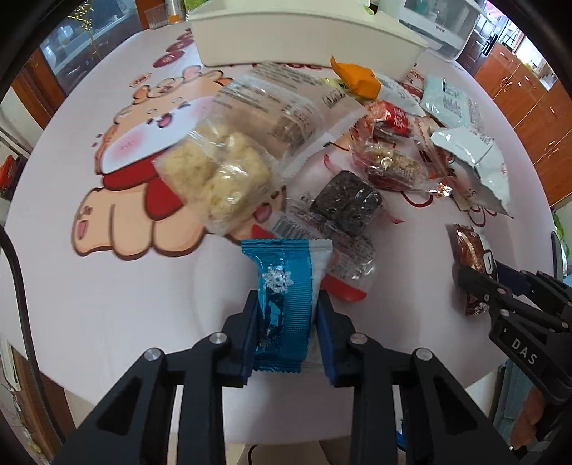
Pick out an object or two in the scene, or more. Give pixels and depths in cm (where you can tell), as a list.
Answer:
- dark seed bar (347, 204): 14.1 cm
- long cream bin (304, 36)
- blue snack packet (284, 286): 10.6 cm

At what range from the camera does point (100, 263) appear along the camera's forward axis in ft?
0.436

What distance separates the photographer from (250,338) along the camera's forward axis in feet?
0.266

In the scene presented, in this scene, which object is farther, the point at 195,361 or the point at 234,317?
the point at 234,317

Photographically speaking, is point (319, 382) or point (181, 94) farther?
point (181, 94)

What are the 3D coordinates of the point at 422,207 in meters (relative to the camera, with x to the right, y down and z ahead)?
(0.122, -0.031, 0.166)

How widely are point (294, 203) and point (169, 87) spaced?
0.231m

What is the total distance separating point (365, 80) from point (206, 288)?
0.225m

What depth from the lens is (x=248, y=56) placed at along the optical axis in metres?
0.204

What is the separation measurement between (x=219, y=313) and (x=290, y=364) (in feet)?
0.186

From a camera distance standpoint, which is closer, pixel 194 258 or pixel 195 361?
pixel 195 361

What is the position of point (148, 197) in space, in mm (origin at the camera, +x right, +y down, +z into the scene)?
(-111, -37, 152)

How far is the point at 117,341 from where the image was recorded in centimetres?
11.7

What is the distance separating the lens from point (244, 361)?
0.070 meters

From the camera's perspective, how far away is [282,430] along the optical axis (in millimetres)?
109

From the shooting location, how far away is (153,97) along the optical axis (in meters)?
0.193

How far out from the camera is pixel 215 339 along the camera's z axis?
0.075 metres

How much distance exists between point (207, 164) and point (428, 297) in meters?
0.190
